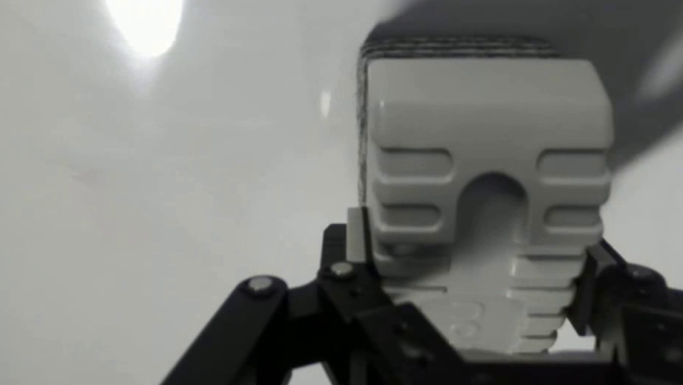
**How far into the scene is the grey whiteboard eraser near 493,102, counting from the camera?**
11.9 cm.

**The spot at pixel 71,115 is how far from the camera?**
20.0 cm.

**how far apart the grey whiteboard eraser near 493,102 and the spot at pixel 71,115**
15.4 cm.

**Tell me how far into the scene the spot at pixel 560,244 sits, measured from the camera.**
13.2 cm.

**Estimate how far the spot at pixel 206,142 lies from the spot at pixel 133,99 in the physical scene.**
2.9 cm.

**If I'm looking through this camera, how far away is the spot at pixel 133,99?**
19.2 cm.

**The spot at pixel 102,318 is how far from the camera?**
31.1 cm.

